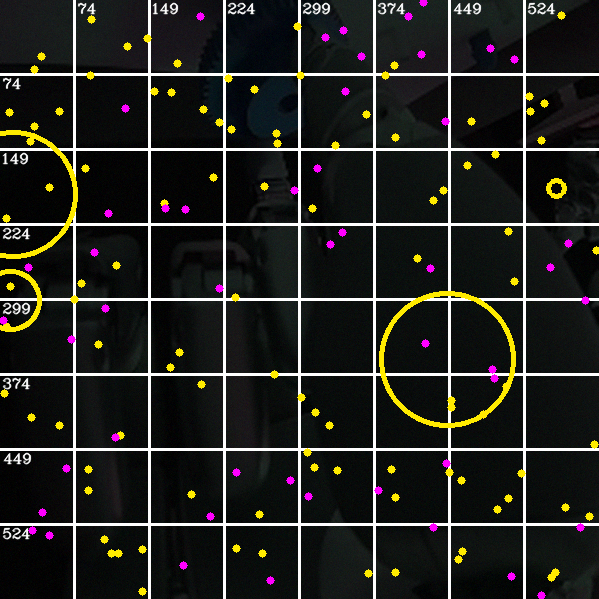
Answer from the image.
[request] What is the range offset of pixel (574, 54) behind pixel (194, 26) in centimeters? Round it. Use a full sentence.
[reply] The depth of pixel (574, 54) exceeds that of pixel (194, 26) by 17 centimeters.
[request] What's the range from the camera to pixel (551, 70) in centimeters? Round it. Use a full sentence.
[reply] The distance from the camera to pixel (551, 70) is 35 centimeters.
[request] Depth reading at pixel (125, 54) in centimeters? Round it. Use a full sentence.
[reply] The z-distance from the camera to pixel (125, 54) is 13 centimeters.
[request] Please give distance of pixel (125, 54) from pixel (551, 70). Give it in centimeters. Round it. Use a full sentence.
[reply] Going straight from pixel (125, 54) to pixel (551, 70) covers 51 centimeters.
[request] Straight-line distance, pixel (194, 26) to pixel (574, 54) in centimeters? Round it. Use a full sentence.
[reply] The direct distance between pixel (194, 26) and pixel (574, 54) works out to 46 centimeters.
